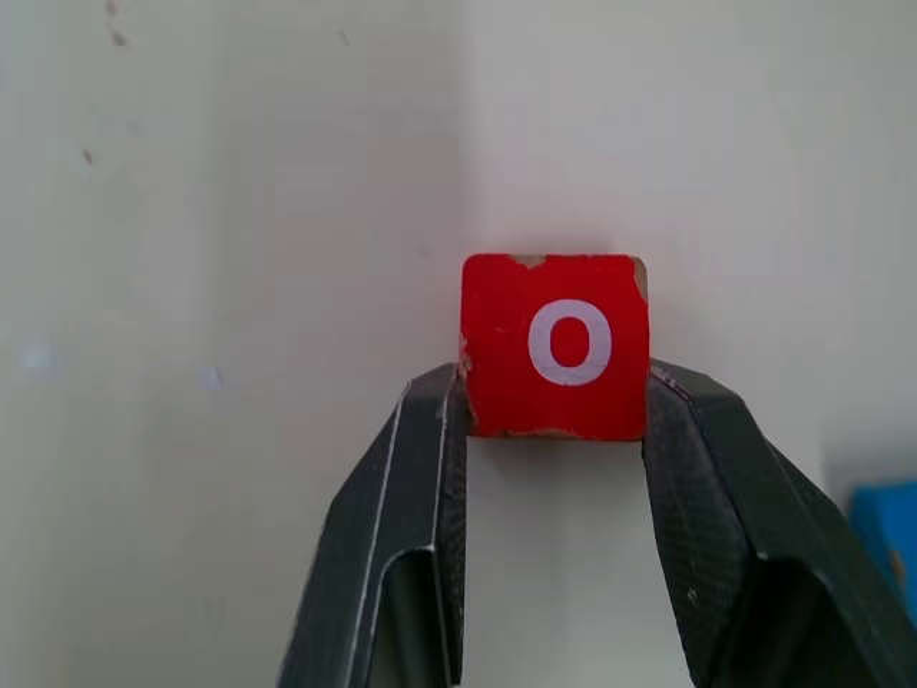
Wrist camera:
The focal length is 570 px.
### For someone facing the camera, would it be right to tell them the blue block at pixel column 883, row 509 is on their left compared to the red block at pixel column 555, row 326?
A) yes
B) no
A

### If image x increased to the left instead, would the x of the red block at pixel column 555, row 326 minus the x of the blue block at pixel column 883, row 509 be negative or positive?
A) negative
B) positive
B

